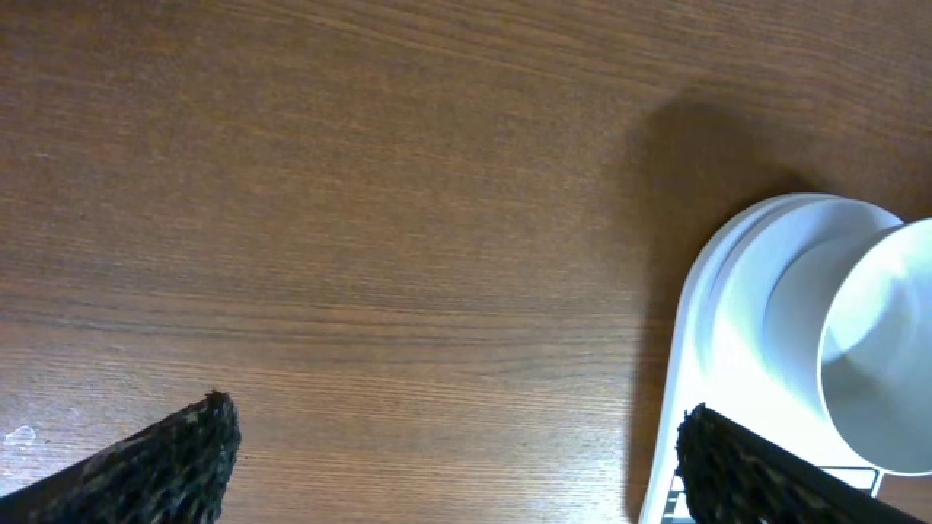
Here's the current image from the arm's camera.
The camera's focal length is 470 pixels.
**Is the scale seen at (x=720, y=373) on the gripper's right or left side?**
Right.

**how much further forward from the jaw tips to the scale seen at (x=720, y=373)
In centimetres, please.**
13.3 cm.

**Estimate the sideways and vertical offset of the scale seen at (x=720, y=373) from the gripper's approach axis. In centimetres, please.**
Right 13.8 cm, down 9.5 cm.

